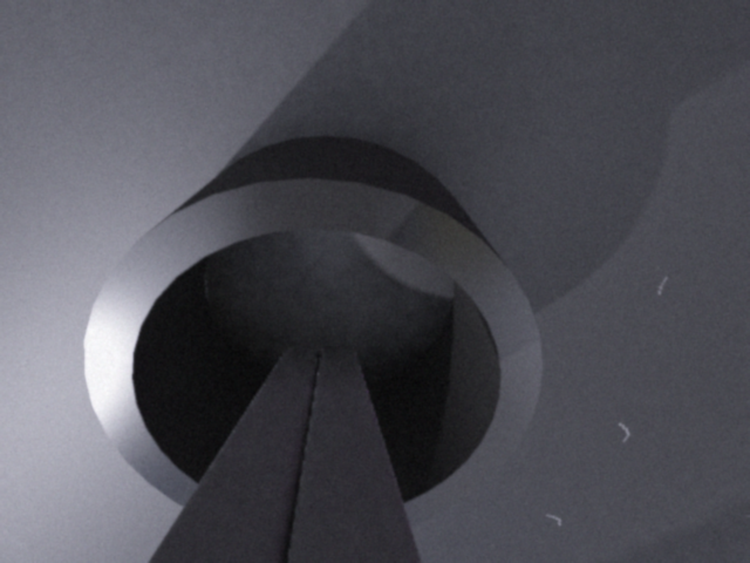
Based on the hand-eye camera, up or down to aim at the roll of tape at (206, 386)? Tell me briefly.
Move the hand down.
Should the TCP slide left or right to align with the roll of tape? Tell me briefly.
Easy: left.
How much must you move, and which ways, to put your fingers on the point at (13, 497)? Tell me briefly.
About 12.4 cm left, 8.2 cm down and 3.1 cm forward.
in the cam frame, jaws up or down toward the point at (189, 149)
Tell me briefly.
Up, in the camera frame.
How much does the wrist need to advance for the fingertips to be even with the roll of tape? Tell me briefly.
0.8 cm in the pointing direction.
What's the left-right and up-down distance between where the gripper is pointing and the point at (561, 194)? Tell me briefly.
6.7 cm right and 3.4 cm up, then it's aligned.
